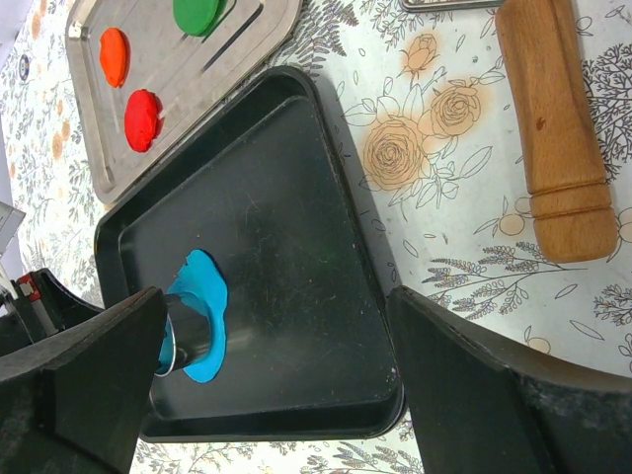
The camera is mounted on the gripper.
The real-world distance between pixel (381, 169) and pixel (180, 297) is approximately nine inches.
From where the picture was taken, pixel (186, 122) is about fifteen inches away.
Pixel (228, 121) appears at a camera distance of thirteen inches.
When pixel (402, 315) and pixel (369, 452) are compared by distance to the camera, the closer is pixel (402, 315).
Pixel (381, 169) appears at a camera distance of ten inches.
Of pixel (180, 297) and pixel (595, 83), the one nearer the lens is pixel (595, 83).
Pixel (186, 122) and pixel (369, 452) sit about twelve inches from each other.
